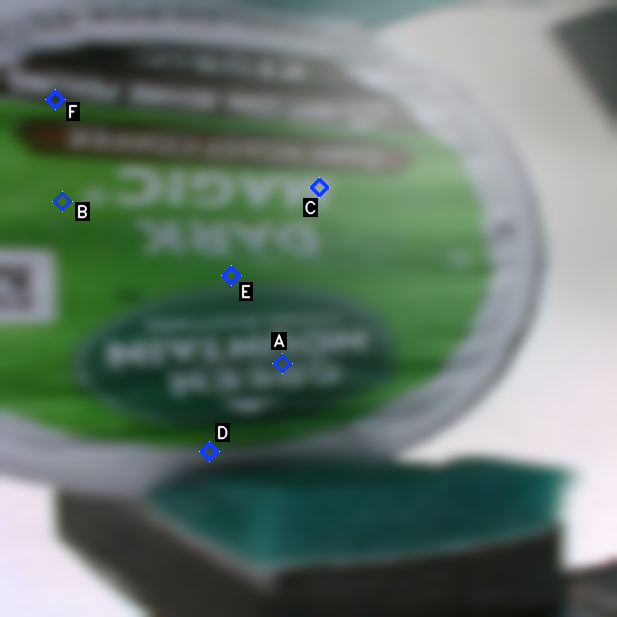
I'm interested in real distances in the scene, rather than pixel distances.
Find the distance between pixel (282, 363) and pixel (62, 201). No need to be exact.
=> 4 cm
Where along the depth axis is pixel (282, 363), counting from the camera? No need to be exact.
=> 8 cm
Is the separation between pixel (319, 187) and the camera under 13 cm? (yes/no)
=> yes
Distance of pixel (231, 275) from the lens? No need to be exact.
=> 8 cm
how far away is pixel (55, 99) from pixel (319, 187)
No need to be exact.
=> 4 cm
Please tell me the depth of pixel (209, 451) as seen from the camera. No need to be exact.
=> 8 cm
